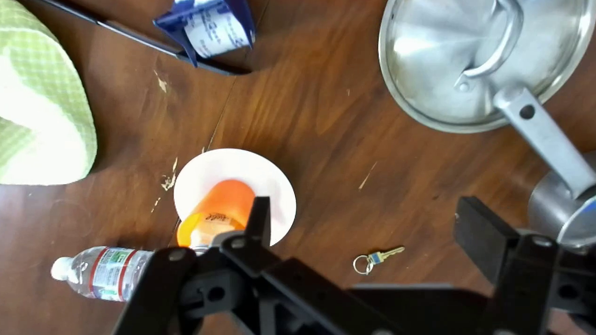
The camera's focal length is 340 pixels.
For this image, determine the depth of the orange cup at x=227, y=199.

Around 35.1 cm

Can you see whether the ringed key at x=375, y=258 or the table at x=320, y=116 is farther from the camera?

The ringed key

How far back from the lens is the white plate at x=250, y=167?

Around 38.6 cm

What depth does the camera see the pot at x=553, y=206 at?

Around 35.6 cm

Let me check the distance from the white plate at x=250, y=167 to the pot at x=553, y=206.

Around 32.2 cm

